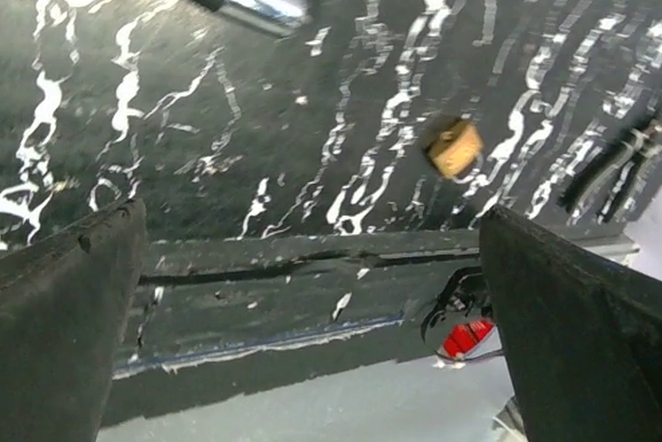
### If you pull the padlock toward the centre of the photo, on which side of it are you, right or left?
Options: left | right
left

### Which side should I shove the padlock from, left or right, so it slides out of the frame across the more distant side edge?
Options: right | left
right

